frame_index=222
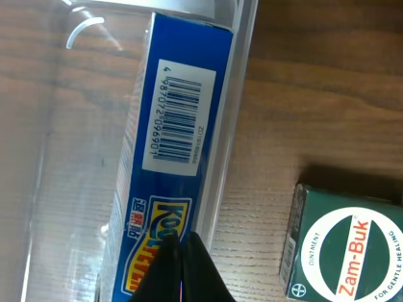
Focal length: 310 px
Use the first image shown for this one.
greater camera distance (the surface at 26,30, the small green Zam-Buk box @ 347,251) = surface at 26,30
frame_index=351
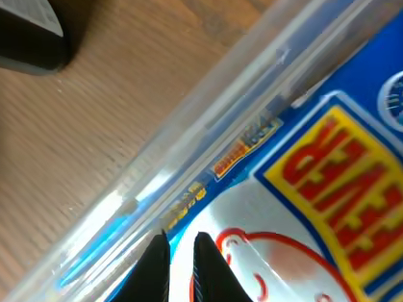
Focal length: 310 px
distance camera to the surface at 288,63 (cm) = 14.2
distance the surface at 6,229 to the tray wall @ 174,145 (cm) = 11.7
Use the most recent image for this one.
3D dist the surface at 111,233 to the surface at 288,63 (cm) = 12.3
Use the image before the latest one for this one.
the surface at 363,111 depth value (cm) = 19.5
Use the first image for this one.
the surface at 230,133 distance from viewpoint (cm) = 20.1
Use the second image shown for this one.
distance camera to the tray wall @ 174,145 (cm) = 15.5
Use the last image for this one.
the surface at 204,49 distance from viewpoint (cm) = 15.0
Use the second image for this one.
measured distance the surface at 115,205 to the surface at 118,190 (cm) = 0.8
